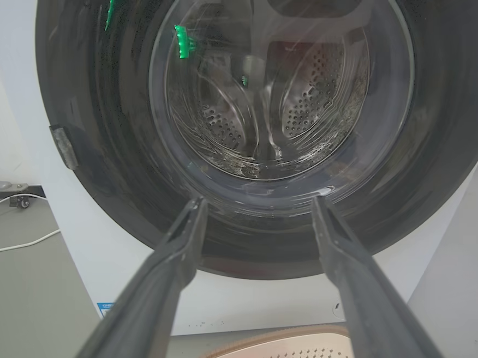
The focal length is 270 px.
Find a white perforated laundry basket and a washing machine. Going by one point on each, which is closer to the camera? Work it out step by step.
White perforated laundry basket: at (306, 355), depth ≈ 44.6 cm
Washing machine: at (180, 64), depth ≈ 31.4 cm
Depths: 31.4 < 44.6
Closer to the camera: washing machine
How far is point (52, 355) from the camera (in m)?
0.514
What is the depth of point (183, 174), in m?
0.360
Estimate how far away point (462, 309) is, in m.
0.638
